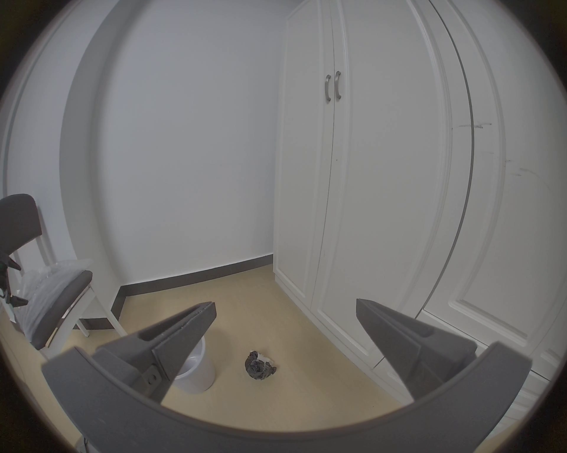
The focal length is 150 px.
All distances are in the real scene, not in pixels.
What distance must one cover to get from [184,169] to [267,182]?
0.530 m

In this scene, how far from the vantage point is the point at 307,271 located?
2.264 feet

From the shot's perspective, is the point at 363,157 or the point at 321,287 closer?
the point at 363,157

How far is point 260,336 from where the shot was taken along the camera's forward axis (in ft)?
2.093

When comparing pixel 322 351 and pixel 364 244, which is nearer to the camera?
pixel 364 244

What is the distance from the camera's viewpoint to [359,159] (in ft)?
1.297

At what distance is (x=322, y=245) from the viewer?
584mm

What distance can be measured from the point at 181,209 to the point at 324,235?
0.793 metres

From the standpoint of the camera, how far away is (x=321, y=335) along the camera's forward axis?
65.4 cm

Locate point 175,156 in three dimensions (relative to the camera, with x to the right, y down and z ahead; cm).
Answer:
(-58.4, -38.8, 67.2)

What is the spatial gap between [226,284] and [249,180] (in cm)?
72.5

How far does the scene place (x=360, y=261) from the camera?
44.7 cm

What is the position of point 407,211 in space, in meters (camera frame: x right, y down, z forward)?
(0.302, -0.040, 0.306)

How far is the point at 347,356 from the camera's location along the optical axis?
1.718 feet

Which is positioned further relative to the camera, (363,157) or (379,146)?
(363,157)

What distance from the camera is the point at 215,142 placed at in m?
0.762

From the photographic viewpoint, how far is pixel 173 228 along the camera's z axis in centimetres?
78.4

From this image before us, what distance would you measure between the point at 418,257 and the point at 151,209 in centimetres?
115.0

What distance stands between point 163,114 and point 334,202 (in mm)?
959

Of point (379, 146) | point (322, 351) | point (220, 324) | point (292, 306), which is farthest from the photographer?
point (292, 306)

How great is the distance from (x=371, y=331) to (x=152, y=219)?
102.4 cm

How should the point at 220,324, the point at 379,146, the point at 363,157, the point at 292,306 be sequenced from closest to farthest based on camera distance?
the point at 379,146, the point at 363,157, the point at 220,324, the point at 292,306

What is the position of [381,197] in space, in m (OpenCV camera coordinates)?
(0.263, -0.081, 0.361)
